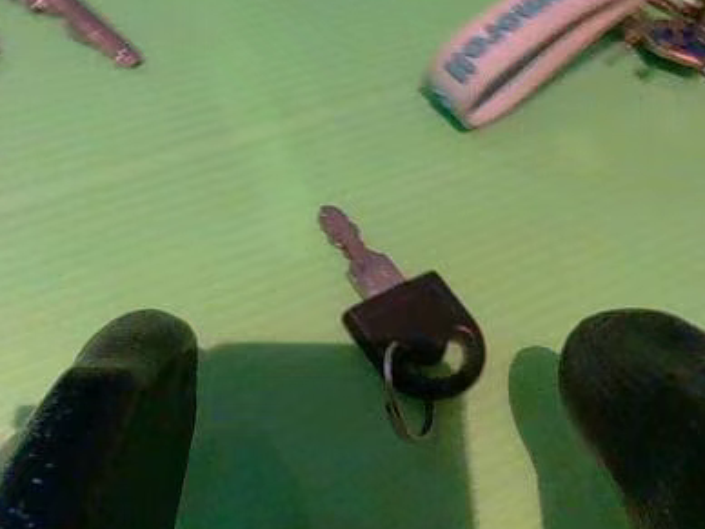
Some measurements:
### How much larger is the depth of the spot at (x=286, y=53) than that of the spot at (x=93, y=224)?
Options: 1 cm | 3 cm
3 cm

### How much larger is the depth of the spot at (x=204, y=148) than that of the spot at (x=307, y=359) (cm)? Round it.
2 cm

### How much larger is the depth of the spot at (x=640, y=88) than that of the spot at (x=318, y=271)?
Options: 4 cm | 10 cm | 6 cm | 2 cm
4 cm

